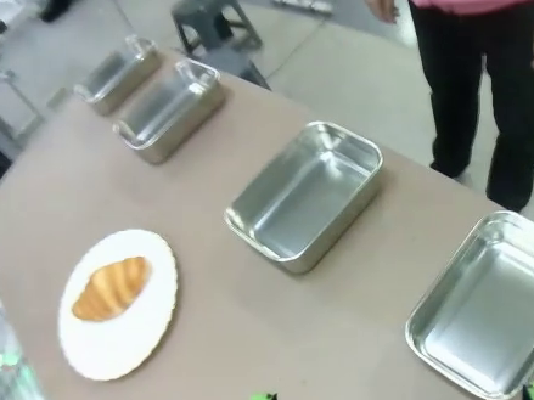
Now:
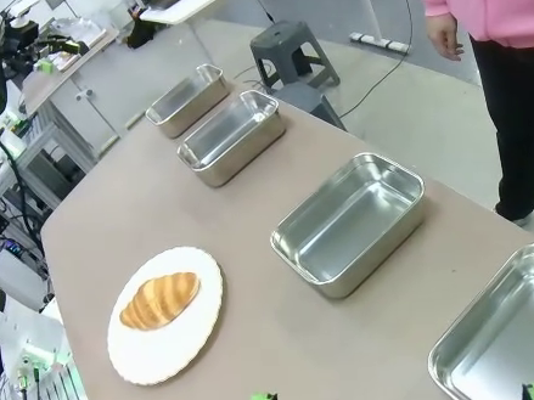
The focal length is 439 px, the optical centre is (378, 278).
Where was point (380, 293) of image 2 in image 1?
[343, 265]
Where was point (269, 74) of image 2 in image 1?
[190, 40]
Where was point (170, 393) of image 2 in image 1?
[135, 386]
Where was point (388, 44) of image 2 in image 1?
[311, 5]
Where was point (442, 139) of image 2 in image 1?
[371, 99]
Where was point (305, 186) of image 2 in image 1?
[253, 158]
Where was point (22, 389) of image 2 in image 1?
out of view
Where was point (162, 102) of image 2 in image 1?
[90, 78]
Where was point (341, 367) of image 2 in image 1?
[311, 344]
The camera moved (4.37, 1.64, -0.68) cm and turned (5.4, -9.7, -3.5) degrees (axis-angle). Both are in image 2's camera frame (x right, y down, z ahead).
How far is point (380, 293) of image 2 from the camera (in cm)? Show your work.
Same point in image 1: (343, 265)
Lens distortion: small
Without the rotation = (343, 265) rotated by (-5.4, 9.7, 3.5) degrees = (417, 307)
Shift in x = 417 - 380 = 37 px
Pixels from centre = 417 - 378 = 39 px
Depth = (focal length · move right - pixels from centre · move ahead) / shift = (439 · 4.37 - 39 · (-0.68)) / 37 = (1918.43 - (-26.52)) / 37 = 1944.95 / 37 = 52.6 cm
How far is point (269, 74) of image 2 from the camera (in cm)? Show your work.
Same point in image 1: (190, 40)
Lens distortion: too large to triangulate
Estimated depth ≈ 247.8 cm
